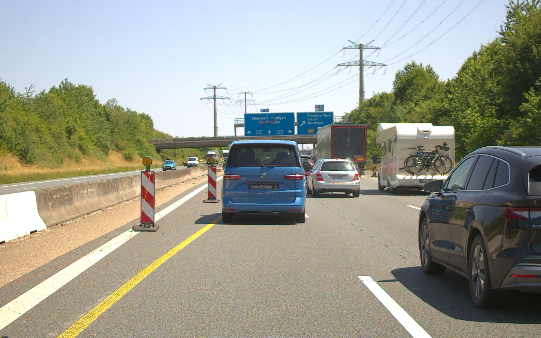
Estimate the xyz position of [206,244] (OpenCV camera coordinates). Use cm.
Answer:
(-105, 132, 1631)

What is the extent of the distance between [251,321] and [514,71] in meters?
63.2

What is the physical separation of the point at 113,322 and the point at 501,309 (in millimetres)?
3610

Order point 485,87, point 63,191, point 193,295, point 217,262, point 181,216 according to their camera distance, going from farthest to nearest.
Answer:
point 485,87 → point 181,216 → point 63,191 → point 217,262 → point 193,295

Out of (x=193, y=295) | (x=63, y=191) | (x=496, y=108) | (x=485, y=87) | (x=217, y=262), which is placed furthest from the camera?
(x=485, y=87)

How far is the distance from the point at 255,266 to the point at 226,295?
2667mm

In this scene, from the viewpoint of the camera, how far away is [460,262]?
10488 millimetres

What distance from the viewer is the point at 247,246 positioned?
1601cm

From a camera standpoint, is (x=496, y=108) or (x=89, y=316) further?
(x=496, y=108)

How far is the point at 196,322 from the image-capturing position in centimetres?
874

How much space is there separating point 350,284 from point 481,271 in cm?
210

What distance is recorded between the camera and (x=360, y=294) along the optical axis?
10474mm

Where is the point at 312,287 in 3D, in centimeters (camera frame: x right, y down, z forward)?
(50, 139, 1109)

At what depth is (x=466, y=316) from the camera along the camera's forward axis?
360 inches

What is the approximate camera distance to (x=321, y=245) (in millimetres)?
16207

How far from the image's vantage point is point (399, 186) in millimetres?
40130

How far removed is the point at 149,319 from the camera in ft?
29.2

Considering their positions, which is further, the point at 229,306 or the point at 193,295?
the point at 193,295

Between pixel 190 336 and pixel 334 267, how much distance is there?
5.10 meters

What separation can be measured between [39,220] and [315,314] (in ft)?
36.2

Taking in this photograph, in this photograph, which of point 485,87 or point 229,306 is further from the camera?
point 485,87

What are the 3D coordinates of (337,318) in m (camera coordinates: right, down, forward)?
(0.65, 1.42, 9.06)

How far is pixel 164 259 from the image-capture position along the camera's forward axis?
45.5 feet
